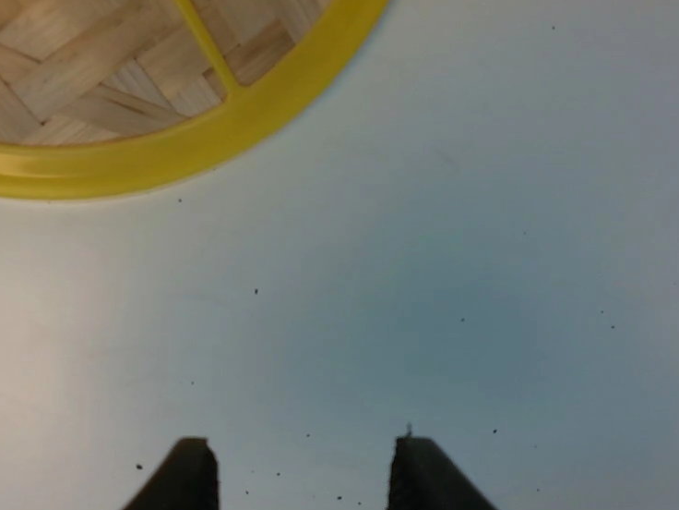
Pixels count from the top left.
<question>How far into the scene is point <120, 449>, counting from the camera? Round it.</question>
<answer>24 cm</answer>
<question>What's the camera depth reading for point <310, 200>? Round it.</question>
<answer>25 cm</answer>
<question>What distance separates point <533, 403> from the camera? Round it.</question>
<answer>27 cm</answer>
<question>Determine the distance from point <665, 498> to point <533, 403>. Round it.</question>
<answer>6 cm</answer>
